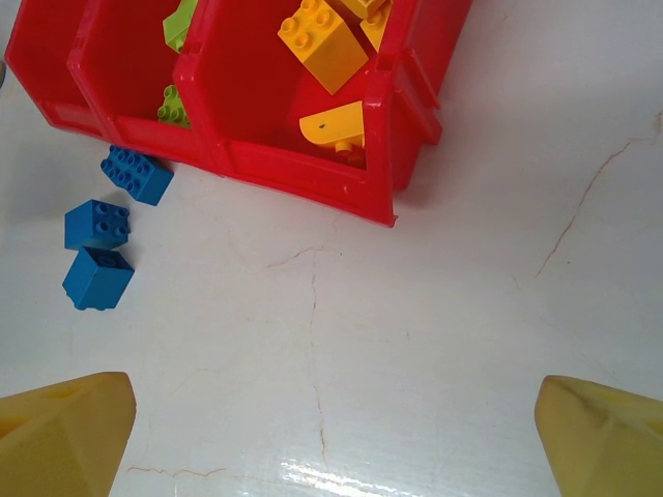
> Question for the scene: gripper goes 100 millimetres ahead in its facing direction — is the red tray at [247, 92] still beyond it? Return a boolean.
True
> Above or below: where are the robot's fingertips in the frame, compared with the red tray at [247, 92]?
Below
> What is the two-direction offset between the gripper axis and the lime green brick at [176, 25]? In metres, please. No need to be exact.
0.10 metres to the left, then 0.08 metres up
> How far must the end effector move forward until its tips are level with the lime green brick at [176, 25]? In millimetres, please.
About 213 millimetres
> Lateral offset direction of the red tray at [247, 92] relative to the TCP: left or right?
Left
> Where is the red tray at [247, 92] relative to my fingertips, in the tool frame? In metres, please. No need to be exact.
0.05 metres to the left, then 0.05 metres up, then 0.19 metres forward
